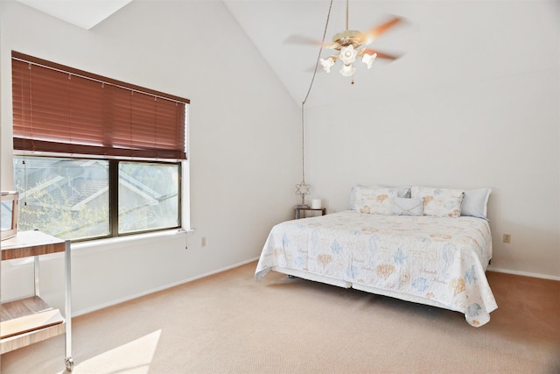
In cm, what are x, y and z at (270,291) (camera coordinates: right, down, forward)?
(-9, 100, 330)

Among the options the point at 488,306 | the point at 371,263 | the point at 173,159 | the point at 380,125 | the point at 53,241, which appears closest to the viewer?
the point at 53,241

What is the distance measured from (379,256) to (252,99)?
101 inches

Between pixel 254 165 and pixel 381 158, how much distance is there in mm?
1776

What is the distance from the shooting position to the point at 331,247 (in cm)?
310

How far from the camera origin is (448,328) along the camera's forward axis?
2.53 m

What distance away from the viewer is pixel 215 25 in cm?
385

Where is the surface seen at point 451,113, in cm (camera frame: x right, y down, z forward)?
(212, -91, 424)

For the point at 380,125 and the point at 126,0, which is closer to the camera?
the point at 126,0

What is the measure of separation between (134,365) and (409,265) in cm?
205

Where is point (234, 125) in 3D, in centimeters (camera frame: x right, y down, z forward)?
(-55, -73, 409)

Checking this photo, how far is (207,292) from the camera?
3.28 m

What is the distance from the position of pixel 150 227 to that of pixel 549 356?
10.7ft

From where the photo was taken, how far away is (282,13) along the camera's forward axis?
12.6 feet

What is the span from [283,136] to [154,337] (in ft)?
10.8

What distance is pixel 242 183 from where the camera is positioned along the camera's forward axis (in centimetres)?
425

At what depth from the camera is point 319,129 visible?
5.26 meters

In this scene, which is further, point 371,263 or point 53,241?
point 371,263

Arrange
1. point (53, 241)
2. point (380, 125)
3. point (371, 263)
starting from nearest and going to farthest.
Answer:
point (53, 241) → point (371, 263) → point (380, 125)

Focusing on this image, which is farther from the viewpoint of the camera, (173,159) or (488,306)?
(173,159)

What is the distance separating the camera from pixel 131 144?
10.1ft

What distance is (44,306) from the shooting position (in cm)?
215

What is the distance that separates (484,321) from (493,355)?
0.86 feet
